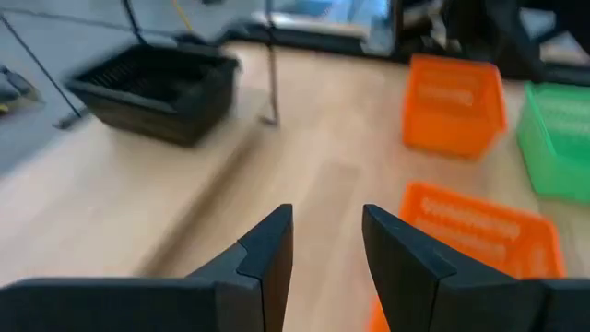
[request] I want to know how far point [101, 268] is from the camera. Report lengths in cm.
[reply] 22.5 centimetres.
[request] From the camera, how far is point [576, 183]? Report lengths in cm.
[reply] 30.7 centimetres.
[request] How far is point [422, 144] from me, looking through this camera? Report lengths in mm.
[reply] 383 millimetres.
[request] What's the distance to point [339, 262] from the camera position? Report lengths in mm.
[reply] 278 millimetres.
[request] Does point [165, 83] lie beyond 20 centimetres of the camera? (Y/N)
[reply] Y.
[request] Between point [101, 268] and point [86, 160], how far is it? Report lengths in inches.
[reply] 5.5 inches.
